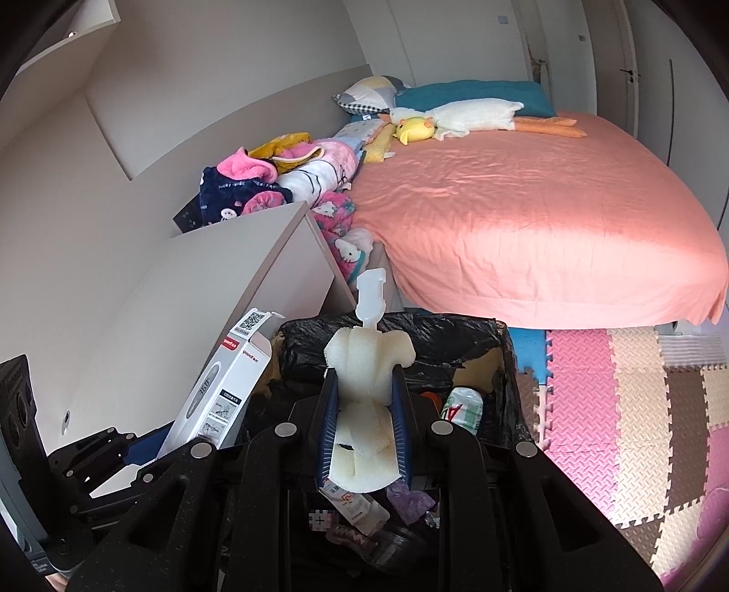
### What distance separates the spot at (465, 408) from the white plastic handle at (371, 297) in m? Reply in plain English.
I get 0.341 meters.

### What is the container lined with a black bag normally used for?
Holding rubbish

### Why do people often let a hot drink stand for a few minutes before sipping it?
So it cools down

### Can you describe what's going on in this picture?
A gripper holds a cream-coloured, spongy-looking item with a white plastic end above a black-lined bin, in a bedroom with a peach-covered bed and colourful foam floor mats.

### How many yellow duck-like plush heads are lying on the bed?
There is one.

